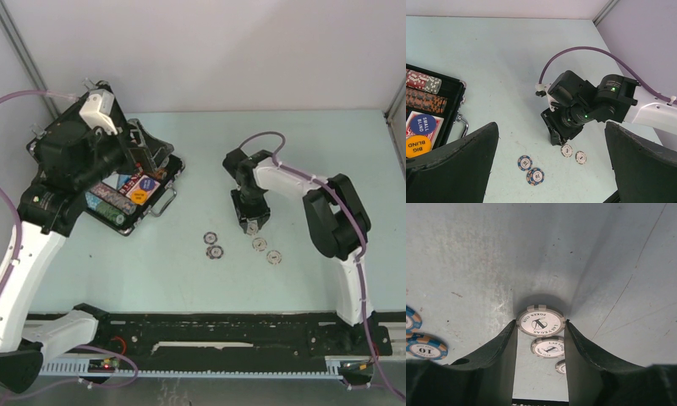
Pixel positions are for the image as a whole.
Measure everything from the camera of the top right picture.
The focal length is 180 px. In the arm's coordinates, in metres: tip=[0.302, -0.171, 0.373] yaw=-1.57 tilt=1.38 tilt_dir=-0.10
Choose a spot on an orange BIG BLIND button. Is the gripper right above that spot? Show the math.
Orange BIG BLIND button: at (417, 146)
Where the gripper would land: (484, 173)
Offset right in the image ~ -0.147 m
Offset up in the image ~ 0.043 m
Image right, in the arm's axes = (cos(yaw), sin(yaw)) = (cos(-1.57), sin(-1.57)) = (0.001, -1.000)
Image up, in the arm's axes = (-sin(yaw), cos(yaw)) = (1.000, 0.001)
Move = offset right * image right + offset up * image up = -0.147 * (0.001, -1.000) + 0.043 * (1.000, 0.001) = (0.043, 0.147) m
Target = tip + move = (0.302, -0.171) + (0.043, 0.147) = (0.345, -0.024) m
Length of the move = sqrt(0.043**2 + 0.147**2) = 0.153 m
Lined up (within 0.02 m)? 0.153 >= 0.02, so no
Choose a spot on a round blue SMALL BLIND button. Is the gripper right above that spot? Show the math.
Round blue SMALL BLIND button: at (423, 125)
Where the gripper would land: (484, 173)
Offset right in the image ~ -0.147 m
Offset up in the image ~ 0.087 m
Image right, in the arm's axes = (cos(yaw), sin(yaw)) = (cos(-1.57), sin(-1.57)) = (0.001, -1.000)
Image up, in the arm's axes = (-sin(yaw), cos(yaw)) = (1.000, 0.001)
Move = offset right * image right + offset up * image up = -0.147 * (0.001, -1.000) + 0.087 * (1.000, 0.001) = (0.087, 0.147) m
Target = tip + move = (0.302, -0.171) + (0.087, 0.147) = (0.389, -0.024) m
Length of the move = sqrt(0.087**2 + 0.147**2) = 0.171 m
Lined up (within 0.02 m)? 0.171 >= 0.02, so no
